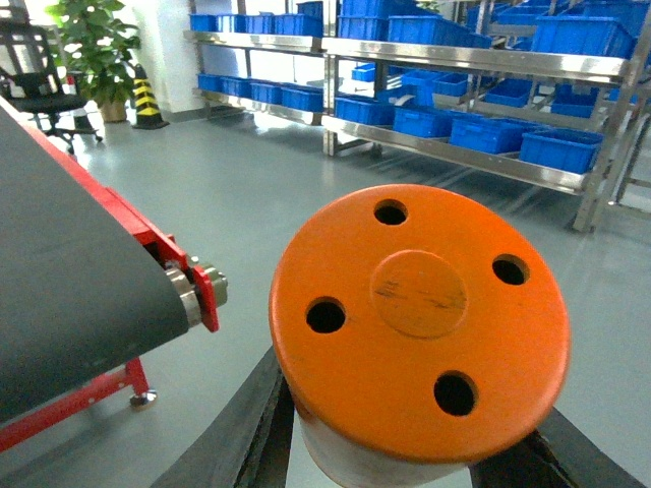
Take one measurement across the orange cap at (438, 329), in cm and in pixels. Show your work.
Physical span ≈ 4.9 cm
Opposite edges: (274, 275), (566, 372)
Apparent span = sqrt((566 - 274)^2 + (372 - 275)^2) = 308 px
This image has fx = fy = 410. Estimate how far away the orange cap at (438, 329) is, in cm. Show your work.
Depth = focal length * physical span / apparent span = 410 * 4.9 / 308 = 6.5 cm
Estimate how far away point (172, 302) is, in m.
0.49
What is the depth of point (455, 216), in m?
0.07
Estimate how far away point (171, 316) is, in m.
0.49
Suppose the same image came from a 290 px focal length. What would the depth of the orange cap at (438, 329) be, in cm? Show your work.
Depth = focal length * physical span / apparent span = 290 * 4.9 / 308 = 4.6 cm
